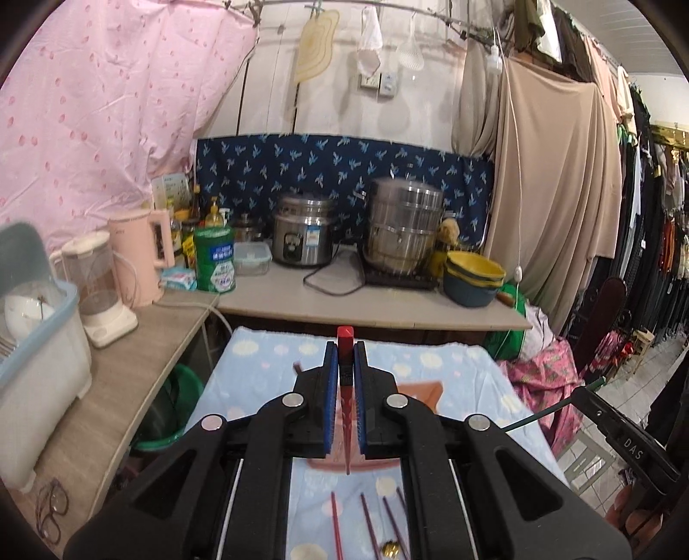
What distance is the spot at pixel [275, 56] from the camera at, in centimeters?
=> 93.4 cm.
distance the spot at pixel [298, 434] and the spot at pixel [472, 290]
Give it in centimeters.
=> 88.1 cm.
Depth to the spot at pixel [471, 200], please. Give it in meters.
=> 1.098 m.
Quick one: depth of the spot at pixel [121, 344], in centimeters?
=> 41.5 cm.
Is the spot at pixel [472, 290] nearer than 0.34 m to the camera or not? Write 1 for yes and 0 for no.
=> 0
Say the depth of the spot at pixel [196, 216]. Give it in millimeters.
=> 985 mm.
